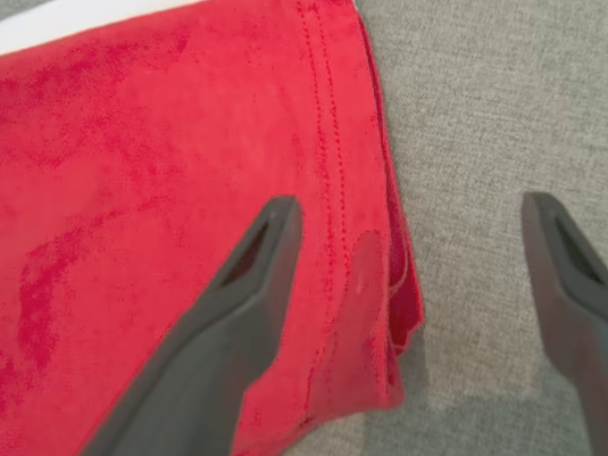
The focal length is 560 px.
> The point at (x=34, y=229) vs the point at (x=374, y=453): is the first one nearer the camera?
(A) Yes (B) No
(B) No
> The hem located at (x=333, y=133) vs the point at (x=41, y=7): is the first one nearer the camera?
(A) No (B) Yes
(B) Yes
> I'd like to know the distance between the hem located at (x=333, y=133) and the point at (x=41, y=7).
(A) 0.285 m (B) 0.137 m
(B) 0.137 m
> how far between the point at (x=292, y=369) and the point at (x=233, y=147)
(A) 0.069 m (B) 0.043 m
(A) 0.069 m
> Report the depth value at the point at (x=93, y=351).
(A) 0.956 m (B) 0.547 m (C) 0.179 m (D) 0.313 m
(C) 0.179 m
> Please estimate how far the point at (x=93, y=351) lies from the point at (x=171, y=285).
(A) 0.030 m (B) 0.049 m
(A) 0.030 m
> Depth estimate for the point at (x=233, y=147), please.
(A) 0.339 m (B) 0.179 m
(B) 0.179 m
